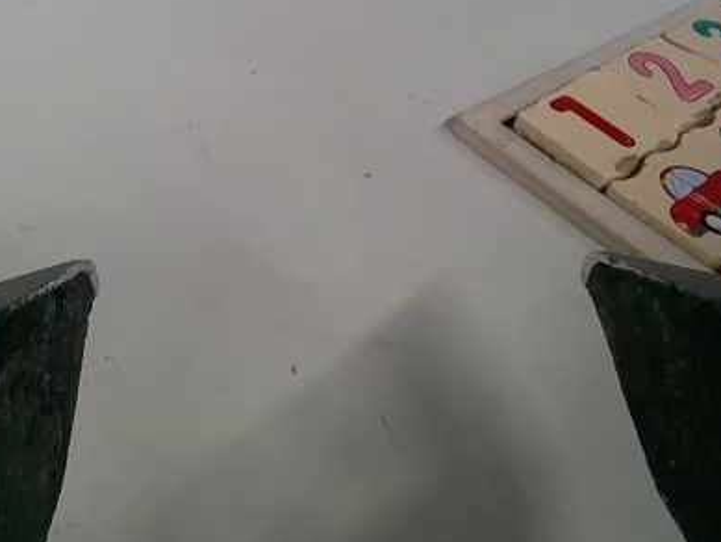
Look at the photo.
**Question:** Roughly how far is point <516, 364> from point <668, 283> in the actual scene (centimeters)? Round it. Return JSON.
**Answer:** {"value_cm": 5}

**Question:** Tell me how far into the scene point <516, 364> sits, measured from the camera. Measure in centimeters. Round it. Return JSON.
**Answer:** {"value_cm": 13}

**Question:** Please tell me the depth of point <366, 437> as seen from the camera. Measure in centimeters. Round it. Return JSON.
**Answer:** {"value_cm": 12}

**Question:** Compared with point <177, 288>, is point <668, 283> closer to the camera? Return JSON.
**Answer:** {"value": true}

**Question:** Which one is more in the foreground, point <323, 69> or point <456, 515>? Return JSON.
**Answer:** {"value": "point <456, 515>"}

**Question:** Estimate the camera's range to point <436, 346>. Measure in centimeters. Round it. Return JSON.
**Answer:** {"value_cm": 13}

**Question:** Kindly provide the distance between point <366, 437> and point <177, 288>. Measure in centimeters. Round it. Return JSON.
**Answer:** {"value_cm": 4}

